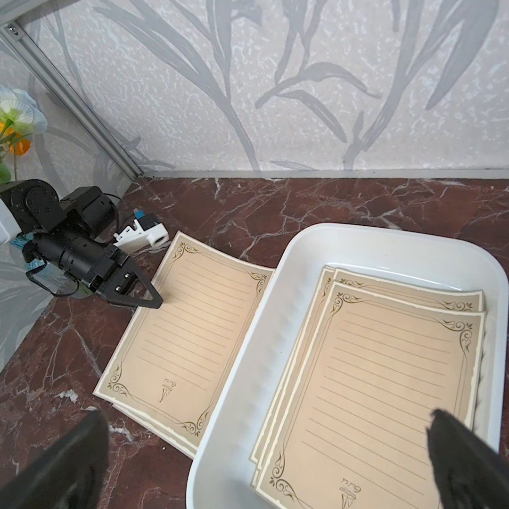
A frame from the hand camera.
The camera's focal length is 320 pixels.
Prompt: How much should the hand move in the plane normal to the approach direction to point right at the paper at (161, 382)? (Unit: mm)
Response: 160 to the left, then 302 down

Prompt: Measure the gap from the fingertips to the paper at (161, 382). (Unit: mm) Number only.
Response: 440

